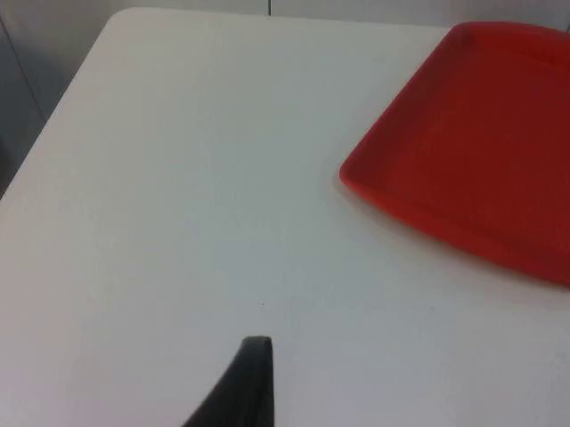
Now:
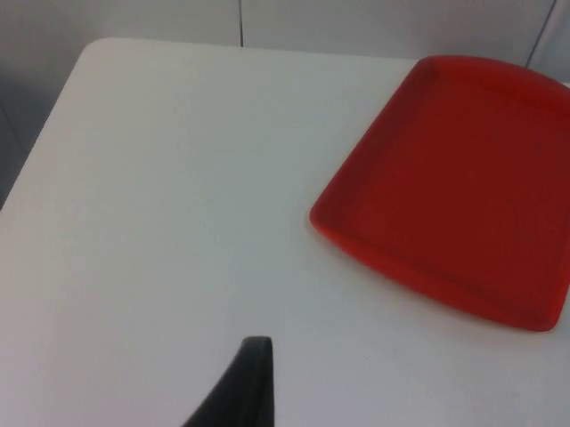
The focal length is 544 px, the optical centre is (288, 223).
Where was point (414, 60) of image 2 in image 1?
[448, 26]
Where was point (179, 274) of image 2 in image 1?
[202, 229]
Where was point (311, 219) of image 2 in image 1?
[341, 177]
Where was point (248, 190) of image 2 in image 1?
[275, 150]
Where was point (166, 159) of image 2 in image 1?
[190, 119]
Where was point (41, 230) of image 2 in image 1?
[61, 184]
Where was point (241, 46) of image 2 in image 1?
[269, 15]
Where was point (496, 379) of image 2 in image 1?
[545, 339]
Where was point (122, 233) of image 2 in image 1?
[144, 188]
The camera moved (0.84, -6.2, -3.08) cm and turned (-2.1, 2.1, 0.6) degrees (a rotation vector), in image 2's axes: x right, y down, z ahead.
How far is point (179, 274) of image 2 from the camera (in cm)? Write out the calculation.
Match in image 1: (202, 229)
Lens distortion: small
Corrected for the turn = (202, 229) rotated by (2.1, -2.1, -0.6) degrees = (181, 210)
Parallax in y = 210 - 274 = -64 px
Pixels from centre = 210 - 223 = -13 px
Depth = (focal length * move down - pixels from centre * move ahead) / parallax = (544 * (-6.2) - (-13) * (-3.08)) / (-64) = (-3372.8 - 40.04) / (-64) = -3412.84 / (-64) = 53.3 cm
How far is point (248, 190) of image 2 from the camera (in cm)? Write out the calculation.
Match in image 1: (275, 150)
Lens distortion: small
Corrected for the turn = (275, 150) rotated by (2.1, -2.1, -0.6) degrees = (254, 130)
Parallax in y = 130 - 190 = -60 px
Pixels from centre = 130 - 223 = -93 px
Depth = (focal length * move down - pixels from centre * move ahead) / parallax = (544 * (-6.2) - (-93) * (-3.08)) / (-60) = (-3372.8 - 286.44) / (-60) = -3659.24 / (-60) = 61.0 cm
